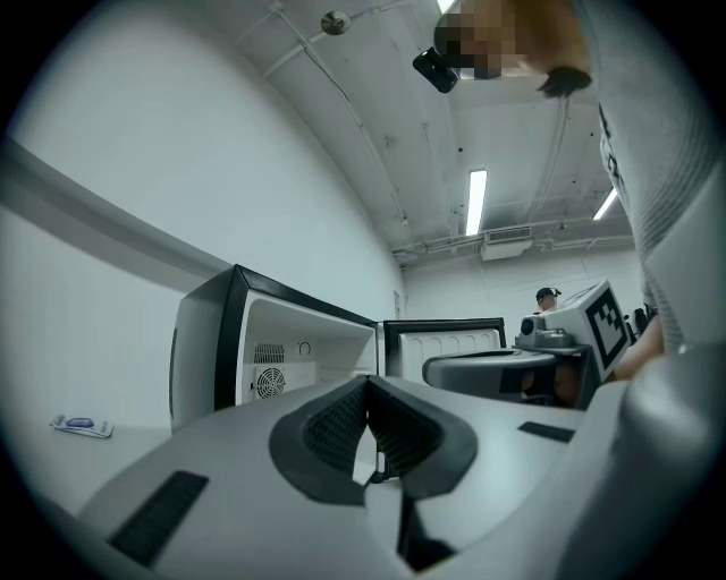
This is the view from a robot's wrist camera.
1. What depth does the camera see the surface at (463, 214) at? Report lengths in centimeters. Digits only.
268
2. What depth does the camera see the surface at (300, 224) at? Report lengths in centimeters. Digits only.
122
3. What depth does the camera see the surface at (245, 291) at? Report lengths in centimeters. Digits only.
17
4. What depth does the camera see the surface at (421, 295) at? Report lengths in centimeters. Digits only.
368
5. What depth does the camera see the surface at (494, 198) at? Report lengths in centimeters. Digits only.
228
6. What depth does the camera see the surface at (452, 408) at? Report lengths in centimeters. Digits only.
6
